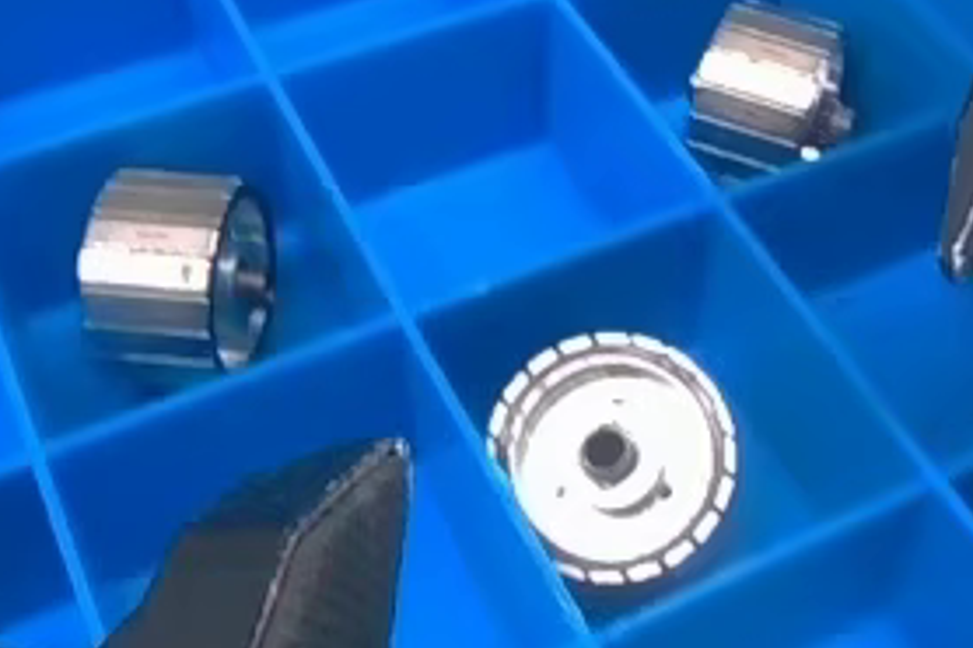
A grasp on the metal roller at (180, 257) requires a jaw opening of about 1.1 inches.
